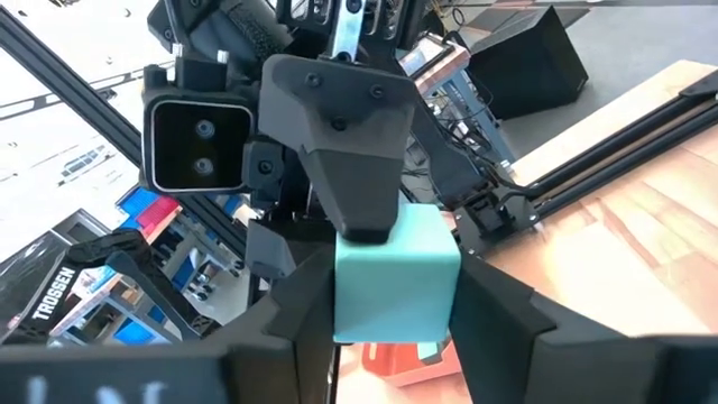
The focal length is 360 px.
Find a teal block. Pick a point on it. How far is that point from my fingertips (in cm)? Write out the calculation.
Where the fingertips would meet: at (392, 260), depth: about 10.9 cm
Teal block: at (395, 276), depth: about 8.8 cm
Ahead = object depth - fingertip depth = 8.8 - 10.9 = -2.1 cm
Right of the fingertips: about -0.1 cm
Down from the fingertips: about 0.0 cm
Straight-line distance = sqrt(ahead^2 + right^2 + down^2) = sqrt((-2.1)^2 + (-0.1)^2 + 0.0^2) = 2.1 cm
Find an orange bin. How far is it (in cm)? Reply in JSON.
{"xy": [389, 359], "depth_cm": 53.6}
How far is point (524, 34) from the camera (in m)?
2.061
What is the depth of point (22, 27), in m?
0.484
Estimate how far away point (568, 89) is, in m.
2.124
